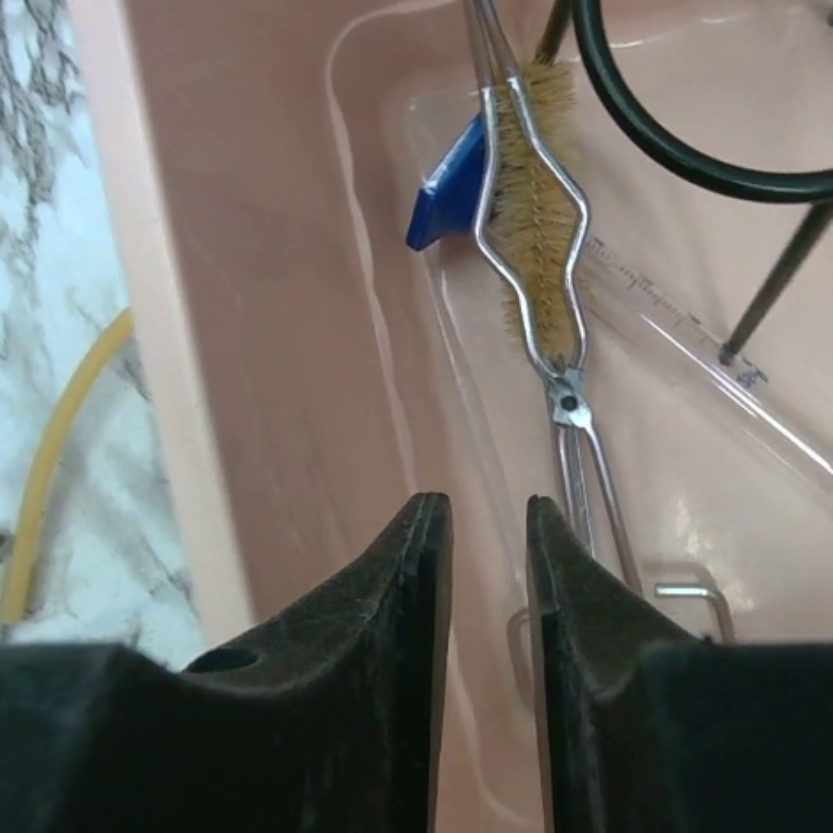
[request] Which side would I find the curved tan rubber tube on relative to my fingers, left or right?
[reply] left
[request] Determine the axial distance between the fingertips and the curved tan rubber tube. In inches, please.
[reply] 4 inches
